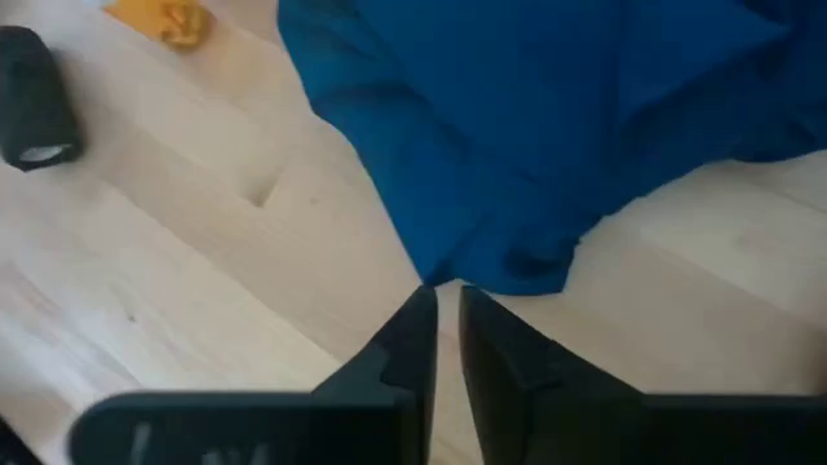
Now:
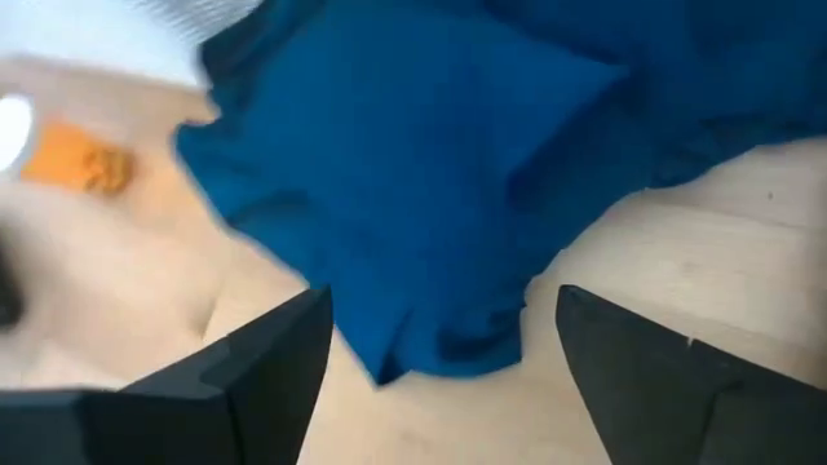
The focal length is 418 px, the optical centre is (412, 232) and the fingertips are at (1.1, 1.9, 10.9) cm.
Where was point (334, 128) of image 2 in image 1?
[463, 27]
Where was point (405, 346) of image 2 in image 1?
[464, 255]
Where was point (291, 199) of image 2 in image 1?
[392, 90]
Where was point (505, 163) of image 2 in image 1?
[630, 98]
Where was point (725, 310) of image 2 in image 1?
[762, 286]
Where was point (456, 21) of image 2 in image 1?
out of view
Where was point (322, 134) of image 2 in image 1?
[449, 31]
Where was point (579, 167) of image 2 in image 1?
[694, 119]
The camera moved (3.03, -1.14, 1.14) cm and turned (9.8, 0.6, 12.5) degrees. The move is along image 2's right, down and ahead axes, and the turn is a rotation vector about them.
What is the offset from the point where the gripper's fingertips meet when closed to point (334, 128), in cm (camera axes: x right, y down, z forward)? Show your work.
Same point in image 1: (463, 27)
Lens distortion: small
Corrected for the turn = (463, 27) rotated by (-9.8, -0.6, -12.5) degrees = (420, 104)
Shift in x = 420 - 334 = 86 px
Pixels from centre = 420 - 412 = 8 px
Depth = (focal length · move right - pixels from centre · move ahead) / shift = (418 · 3.03 - 8 · 1.14) / 86 = (1266.54 - 9.12) / 86 = 1257.42 / 86 = 14.6 cm
Right of the camera = (x - centre x) · depth / focal length = (334 - 412) · 14.6 / 418 = -2.7 cm
Down from the camera = (y - centre y) · depth / focal length = (128 - 232) · 14.6 / 418 = -3.6 cm
From the fingertips = (right, down, depth) - fingertips = (-2.7, -3.6, 14.6) - (1.1, 1.9, 10.9) = (-3.8, -5.5, 3.7) cm
Between the fingers? no
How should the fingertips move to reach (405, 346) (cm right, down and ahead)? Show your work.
Same point in image 1: (464, 255)
Lens distortion: small
Corrected for the turn = (464, 255) rotated by (-9.8, -0.6, -12.5) degrees = (472, 316)
Shift in x = 472 - 405 = 67 px
Pixels from centre = 472 - 412 = 60 px
Depth = (focal length · move right - pixels from centre · move ahead) / shift = (418 · 3.03 - 60 · 1.14) / 67 = (1266.54 - 68.4) / 67 = 1198.14 / 67 = 17.9 cm
Right of the camera = (x - centre x) · depth / focal length = (405 - 412) · 17.9 / 418 = -0.3 cm
Down from the camera = (y - centre y) · depth / focal length = (346 - 232) · 17.9 / 418 = 4.9 cm
From the fingertips = (right, down, depth) - fingertips = (-0.3, 4.9, 17.9) - (1.1, 1.9, 10.9) = (-1.4, 3.0, 7.0) cm
Between the fingers? no
